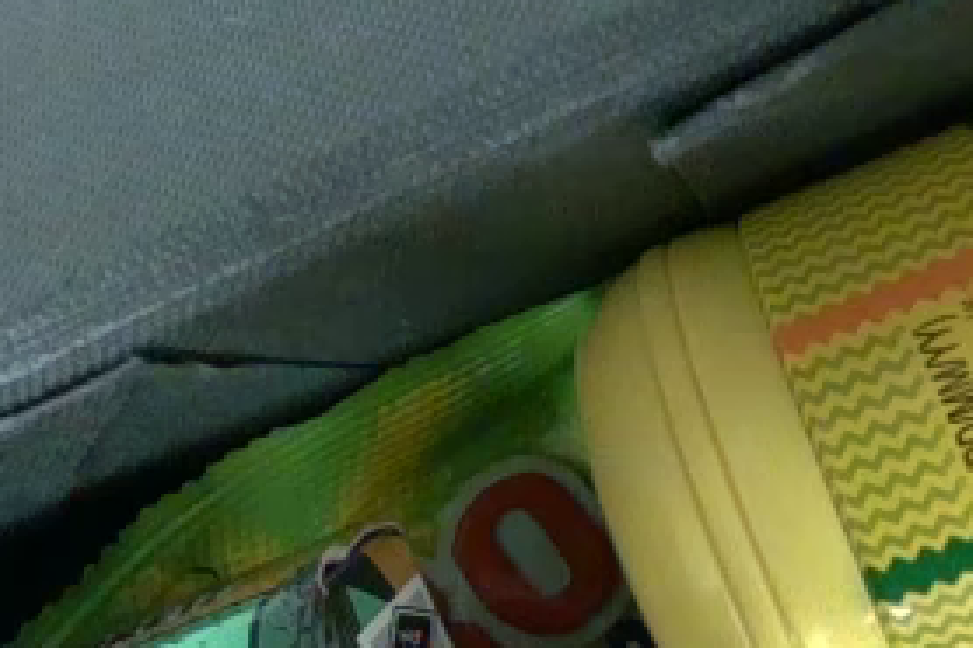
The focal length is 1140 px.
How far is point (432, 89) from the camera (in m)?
0.076
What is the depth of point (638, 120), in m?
0.078
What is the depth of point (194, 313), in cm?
8.2
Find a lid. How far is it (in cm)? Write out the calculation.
Position in the image: (736, 558)
Edge pixels: (622, 552), (819, 479)
Apparent span = sqrt((819 - 622)^2 + (552 - 479)^2) = 210 px
Physical span: about 1.9 cm
Distance = focal length * physical span / apparent span = 1140 * 1.9 / 210 = 10.3 cm
